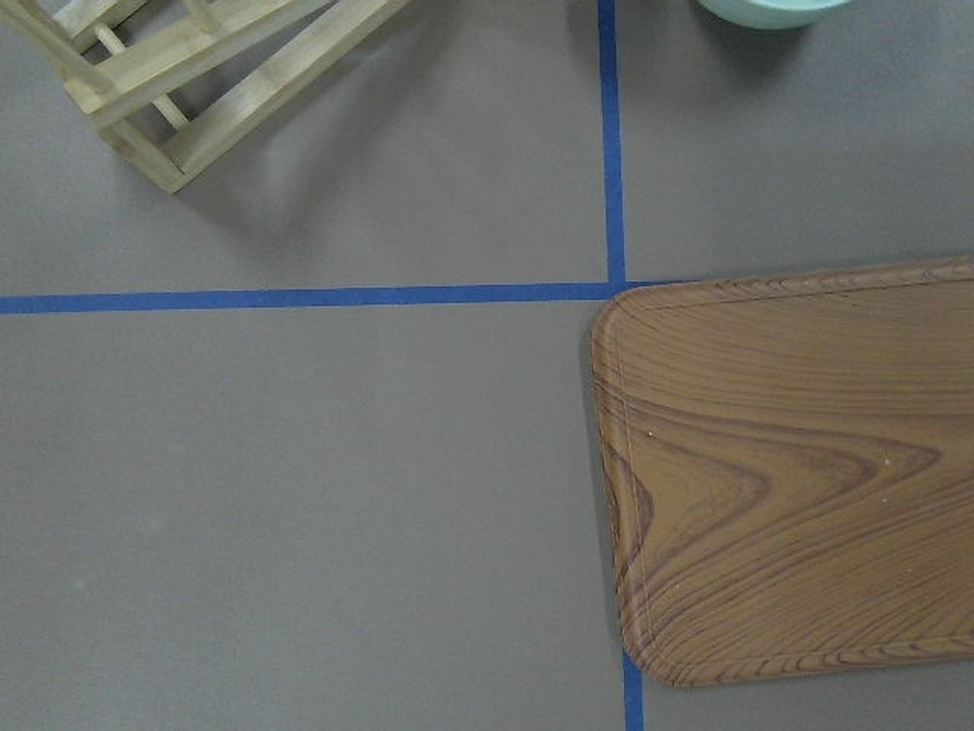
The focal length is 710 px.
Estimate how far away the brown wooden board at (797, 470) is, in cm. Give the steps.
True size ≈ 21.3 cm
Edges: (780, 277), (816, 671)
Size in the image = sqrt((816 - 780)^2 + (671 - 277)^2) = 396 px
Distance = focal length * true size / size in the image = 710 * 21.3 / 396 = 38.2 cm
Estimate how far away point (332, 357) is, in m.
0.403
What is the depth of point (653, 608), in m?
0.379
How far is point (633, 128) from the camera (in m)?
0.414
